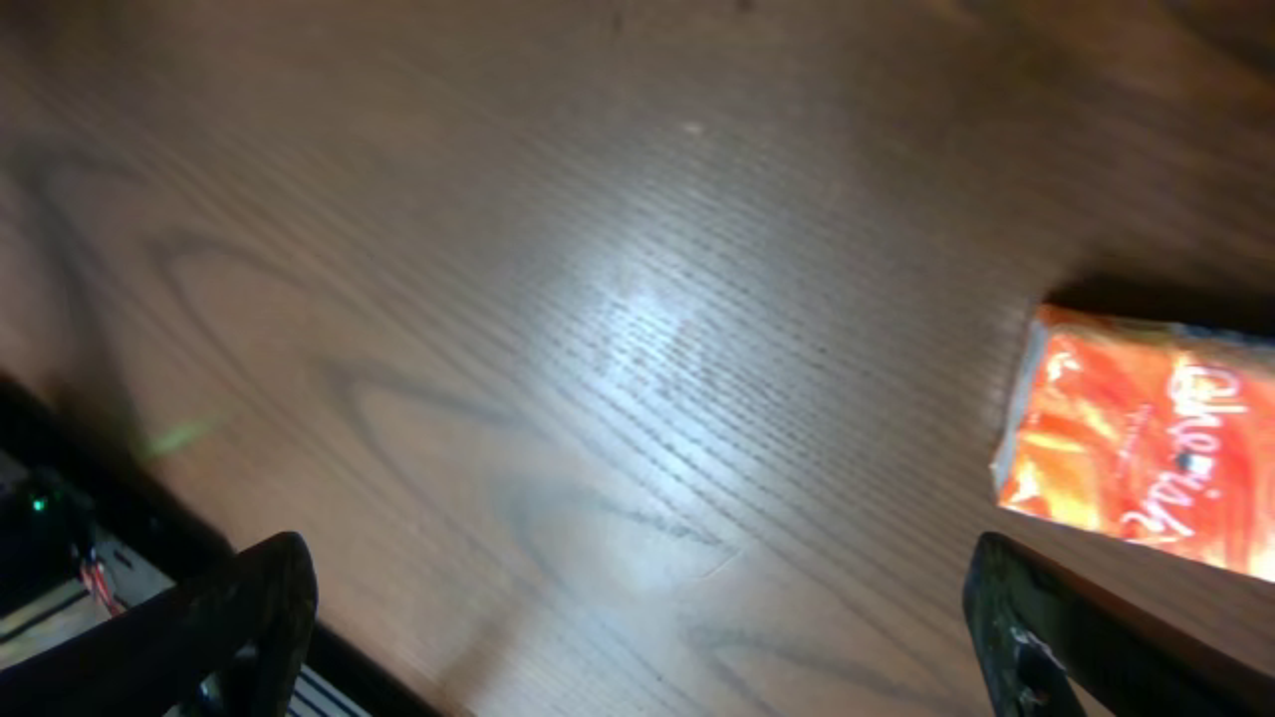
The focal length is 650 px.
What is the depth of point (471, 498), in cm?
28.1
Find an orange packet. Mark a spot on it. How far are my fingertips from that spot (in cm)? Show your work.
Where the fingertips would meet: at (629, 592), depth ≈ 9.5 cm
Orange packet: at (1136, 457), depth ≈ 15.1 cm
Ahead = object depth − fingertip depth = 15.1 − 9.5 = 5.6 cm
Right of the fingertips ≈ 12.0 cm
Down from the fingertips ≈ -1.1 cm
Distance = √(ahead² + right² + down²) = √(5.6² + 12.0² + (-1.1)²) = 13.3 cm
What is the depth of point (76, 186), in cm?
31.1
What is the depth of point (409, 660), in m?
0.340
